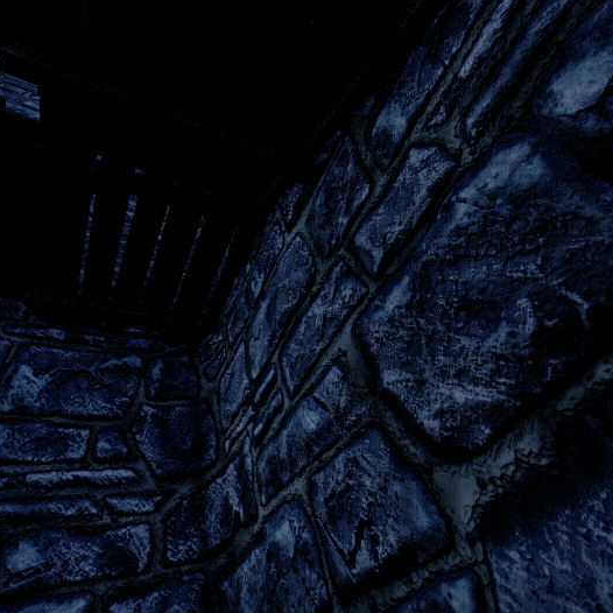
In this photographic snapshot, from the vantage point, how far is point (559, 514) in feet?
3.24

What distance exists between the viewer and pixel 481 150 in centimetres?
141

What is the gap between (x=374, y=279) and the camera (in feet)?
5.97

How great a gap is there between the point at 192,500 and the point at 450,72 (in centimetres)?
341

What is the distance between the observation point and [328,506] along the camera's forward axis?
1.82 m

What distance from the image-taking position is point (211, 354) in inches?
158

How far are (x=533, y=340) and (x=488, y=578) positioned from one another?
71 centimetres

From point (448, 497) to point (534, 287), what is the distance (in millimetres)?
742

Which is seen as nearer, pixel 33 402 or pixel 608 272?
pixel 608 272

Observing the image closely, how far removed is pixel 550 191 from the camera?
1.16 m

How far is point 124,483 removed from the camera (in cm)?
305

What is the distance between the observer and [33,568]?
2.42 meters

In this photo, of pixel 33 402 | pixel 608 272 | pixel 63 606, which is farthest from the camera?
pixel 33 402

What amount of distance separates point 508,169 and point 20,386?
12.9 feet

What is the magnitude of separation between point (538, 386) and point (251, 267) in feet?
8.77

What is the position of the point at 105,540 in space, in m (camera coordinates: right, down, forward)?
(-1.49, 1.73, 2.71)

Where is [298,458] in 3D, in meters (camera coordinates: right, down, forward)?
(-0.05, 0.87, 2.13)

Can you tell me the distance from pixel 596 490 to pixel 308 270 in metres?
1.79

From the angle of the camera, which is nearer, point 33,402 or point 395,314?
point 395,314

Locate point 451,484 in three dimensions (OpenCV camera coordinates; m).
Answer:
(0.49, 0.60, 1.27)

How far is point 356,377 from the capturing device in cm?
181

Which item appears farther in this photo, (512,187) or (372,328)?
(372,328)

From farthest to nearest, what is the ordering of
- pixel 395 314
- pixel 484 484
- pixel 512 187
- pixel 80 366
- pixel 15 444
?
pixel 80 366, pixel 15 444, pixel 395 314, pixel 512 187, pixel 484 484
